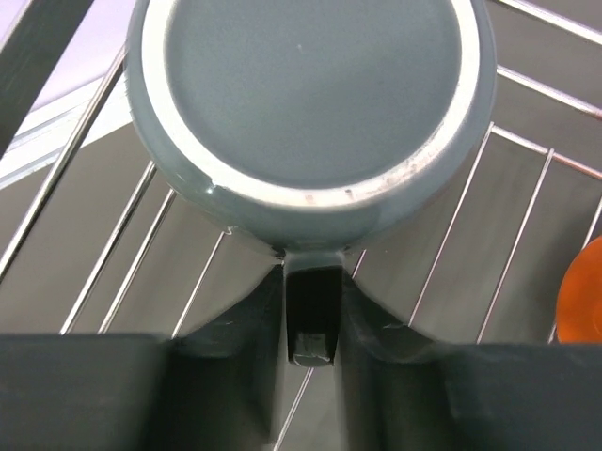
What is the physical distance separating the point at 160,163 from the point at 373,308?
0.063 m

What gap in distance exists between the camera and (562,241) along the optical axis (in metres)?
0.173

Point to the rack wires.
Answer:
(535, 194)

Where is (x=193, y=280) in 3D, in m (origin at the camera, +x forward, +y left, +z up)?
(0.175, 0.054, -0.026)

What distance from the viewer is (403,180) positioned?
0.250 ft

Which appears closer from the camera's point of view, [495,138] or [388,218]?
[388,218]

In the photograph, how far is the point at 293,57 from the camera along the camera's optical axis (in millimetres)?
79

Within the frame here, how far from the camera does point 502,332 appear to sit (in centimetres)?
16.6

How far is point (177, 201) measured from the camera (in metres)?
0.181

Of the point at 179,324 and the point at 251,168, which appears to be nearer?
the point at 251,168

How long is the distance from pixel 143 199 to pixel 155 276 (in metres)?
0.039

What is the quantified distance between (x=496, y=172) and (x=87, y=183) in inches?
8.03

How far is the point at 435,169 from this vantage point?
7.8cm

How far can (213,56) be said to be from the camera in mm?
77

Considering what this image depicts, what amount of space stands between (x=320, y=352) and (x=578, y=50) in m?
0.211

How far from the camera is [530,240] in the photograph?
17.2 cm

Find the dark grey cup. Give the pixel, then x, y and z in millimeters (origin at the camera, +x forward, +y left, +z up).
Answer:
[310, 94], at (78, -1, 28)

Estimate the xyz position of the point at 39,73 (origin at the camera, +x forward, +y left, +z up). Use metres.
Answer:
(0.091, 0.067, 0.038)

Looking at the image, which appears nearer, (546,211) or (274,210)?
(274,210)
